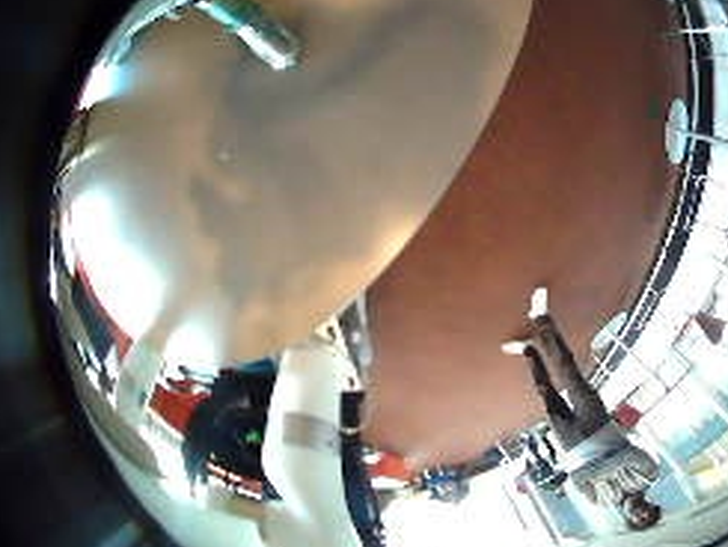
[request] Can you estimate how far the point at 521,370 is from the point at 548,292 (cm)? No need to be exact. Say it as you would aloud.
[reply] Ninety-three centimetres
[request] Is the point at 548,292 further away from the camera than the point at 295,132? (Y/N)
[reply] Y
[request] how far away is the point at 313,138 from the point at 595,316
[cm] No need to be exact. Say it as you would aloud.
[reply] Two hundred forty-seven centimetres
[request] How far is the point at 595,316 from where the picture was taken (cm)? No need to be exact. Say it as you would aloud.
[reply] One hundred thirty centimetres
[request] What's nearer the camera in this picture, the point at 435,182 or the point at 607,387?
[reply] The point at 435,182
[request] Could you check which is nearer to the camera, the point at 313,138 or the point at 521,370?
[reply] The point at 313,138
